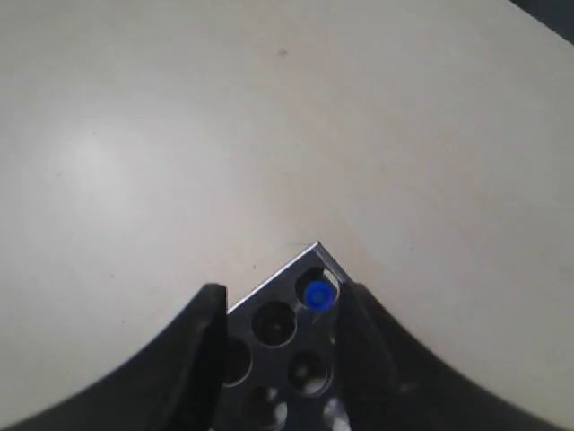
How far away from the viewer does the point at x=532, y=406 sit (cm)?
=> 26.6 cm or so.
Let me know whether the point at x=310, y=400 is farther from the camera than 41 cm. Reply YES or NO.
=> NO.
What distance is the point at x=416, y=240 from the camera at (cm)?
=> Close to 31.0 cm.
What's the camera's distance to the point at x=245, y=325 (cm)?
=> About 20.2 cm from the camera.
